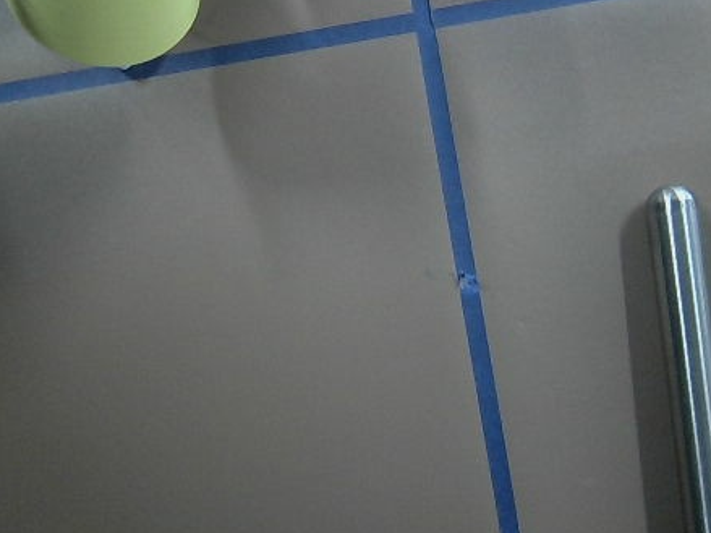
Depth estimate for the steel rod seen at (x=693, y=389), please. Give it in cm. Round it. Roughly 37 centimeters.
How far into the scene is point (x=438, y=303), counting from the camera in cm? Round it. 38 centimeters.
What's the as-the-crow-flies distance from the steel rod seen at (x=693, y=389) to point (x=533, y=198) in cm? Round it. I'd say 12 centimeters.
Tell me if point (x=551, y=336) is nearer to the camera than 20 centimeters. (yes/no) no
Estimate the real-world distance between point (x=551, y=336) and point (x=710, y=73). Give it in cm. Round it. The distance is about 15 centimeters.
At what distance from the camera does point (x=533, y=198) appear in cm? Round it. It's roughly 38 centimeters from the lens.
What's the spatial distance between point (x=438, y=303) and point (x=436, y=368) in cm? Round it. That's roughly 3 centimeters.
